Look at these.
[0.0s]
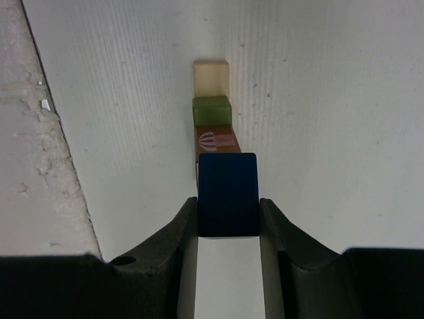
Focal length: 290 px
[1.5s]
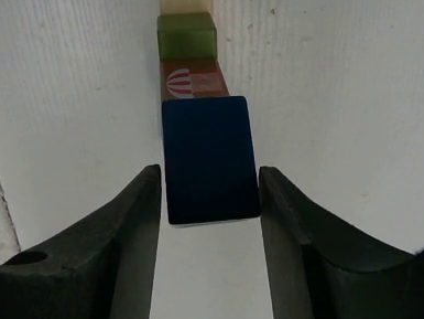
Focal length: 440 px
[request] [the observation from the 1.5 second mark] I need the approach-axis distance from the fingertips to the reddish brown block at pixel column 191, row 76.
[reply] Approx. 0.058m.
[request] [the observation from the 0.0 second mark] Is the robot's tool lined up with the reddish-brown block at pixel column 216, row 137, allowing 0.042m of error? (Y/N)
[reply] Y
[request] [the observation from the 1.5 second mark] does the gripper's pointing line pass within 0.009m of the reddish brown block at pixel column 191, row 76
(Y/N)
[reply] N
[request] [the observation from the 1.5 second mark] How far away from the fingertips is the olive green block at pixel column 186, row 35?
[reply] Close to 0.088m.
